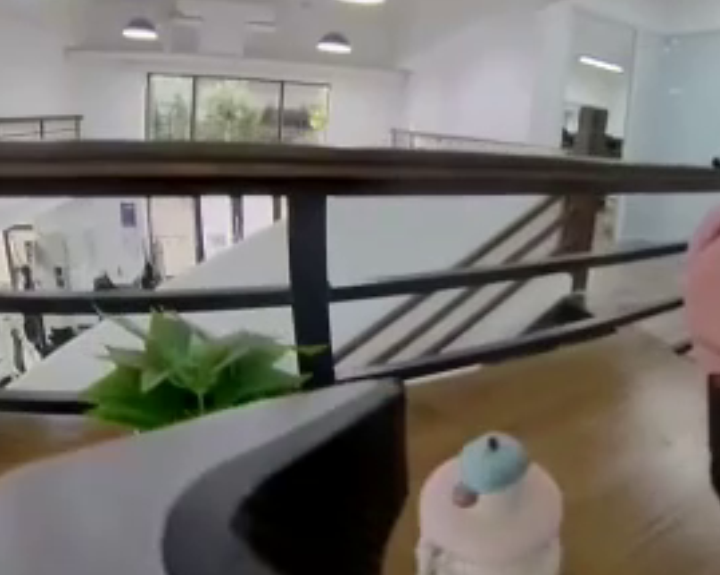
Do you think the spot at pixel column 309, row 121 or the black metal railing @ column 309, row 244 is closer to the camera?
The black metal railing @ column 309, row 244.
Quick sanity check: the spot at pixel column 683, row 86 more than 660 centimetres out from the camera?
No.
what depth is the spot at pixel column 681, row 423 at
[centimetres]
38.8 centimetres.
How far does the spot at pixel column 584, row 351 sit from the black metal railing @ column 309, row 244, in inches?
18.1 inches.
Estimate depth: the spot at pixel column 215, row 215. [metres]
7.434 metres.
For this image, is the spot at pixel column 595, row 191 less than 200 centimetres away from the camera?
Yes.
